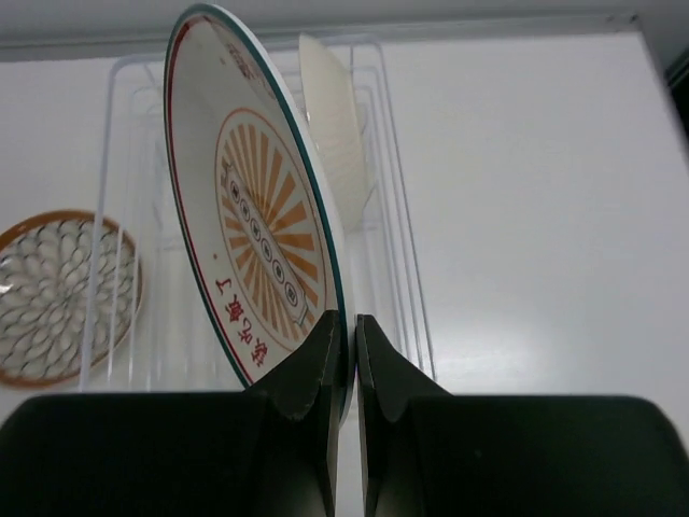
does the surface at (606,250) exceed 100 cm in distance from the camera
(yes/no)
No
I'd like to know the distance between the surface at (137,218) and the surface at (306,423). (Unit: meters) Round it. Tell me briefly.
As the crow flies, the surface at (137,218) to the surface at (306,423) is 0.55 m.
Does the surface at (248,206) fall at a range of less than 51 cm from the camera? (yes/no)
Yes
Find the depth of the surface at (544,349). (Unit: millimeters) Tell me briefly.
The camera is separated from the surface at (544,349) by 482 mm.
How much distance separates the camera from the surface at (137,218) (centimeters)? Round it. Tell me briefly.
The range from the camera to the surface at (137,218) is 54 cm.
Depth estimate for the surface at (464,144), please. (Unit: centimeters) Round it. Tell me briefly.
Measured from the camera, the surface at (464,144) is 57 cm away.
